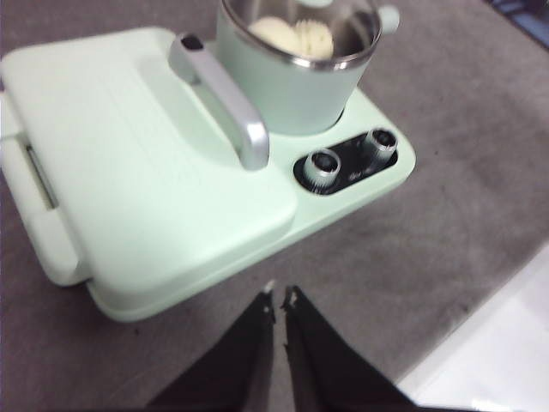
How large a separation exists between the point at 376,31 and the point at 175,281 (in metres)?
0.292

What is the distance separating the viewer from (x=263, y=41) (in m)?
0.329

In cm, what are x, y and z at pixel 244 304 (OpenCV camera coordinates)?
(-3.3, 8.9, 35.3)

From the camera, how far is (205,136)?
32.9 centimetres

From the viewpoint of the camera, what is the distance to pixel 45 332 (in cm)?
30.4

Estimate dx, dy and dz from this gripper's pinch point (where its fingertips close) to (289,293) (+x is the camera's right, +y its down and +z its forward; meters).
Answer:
(0.007, 0.049, 0.227)

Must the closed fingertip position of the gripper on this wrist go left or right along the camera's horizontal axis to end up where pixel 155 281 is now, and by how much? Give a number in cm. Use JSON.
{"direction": "left", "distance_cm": 8.4}

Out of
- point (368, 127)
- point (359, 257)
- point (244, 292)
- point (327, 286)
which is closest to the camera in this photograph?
point (244, 292)

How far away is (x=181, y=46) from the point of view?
13.06 inches

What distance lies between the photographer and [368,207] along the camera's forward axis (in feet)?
1.485

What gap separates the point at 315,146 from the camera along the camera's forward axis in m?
0.404

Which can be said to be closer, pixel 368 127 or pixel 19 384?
pixel 19 384

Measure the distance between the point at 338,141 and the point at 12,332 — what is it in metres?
0.336

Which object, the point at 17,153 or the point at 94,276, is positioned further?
the point at 17,153

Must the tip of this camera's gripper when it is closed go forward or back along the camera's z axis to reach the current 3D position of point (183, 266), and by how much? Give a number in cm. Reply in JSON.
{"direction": "forward", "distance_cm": 14.4}

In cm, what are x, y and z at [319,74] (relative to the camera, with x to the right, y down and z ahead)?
(3.4, -11.6, 34.2)

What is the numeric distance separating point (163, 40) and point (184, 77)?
65mm

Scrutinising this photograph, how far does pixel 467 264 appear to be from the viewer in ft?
1.444

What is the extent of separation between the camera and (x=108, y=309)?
0.274 meters

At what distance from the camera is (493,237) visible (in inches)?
18.66

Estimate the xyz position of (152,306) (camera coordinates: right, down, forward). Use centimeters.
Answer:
(-9.2, 7.2, 27.8)

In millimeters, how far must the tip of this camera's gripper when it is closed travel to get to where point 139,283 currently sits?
163

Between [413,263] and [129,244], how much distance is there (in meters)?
0.295

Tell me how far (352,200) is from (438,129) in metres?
0.276

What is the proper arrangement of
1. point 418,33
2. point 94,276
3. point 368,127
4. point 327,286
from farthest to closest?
point 418,33 → point 368,127 → point 327,286 → point 94,276

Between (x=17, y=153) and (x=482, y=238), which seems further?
(x=482, y=238)

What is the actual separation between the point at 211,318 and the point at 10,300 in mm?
158
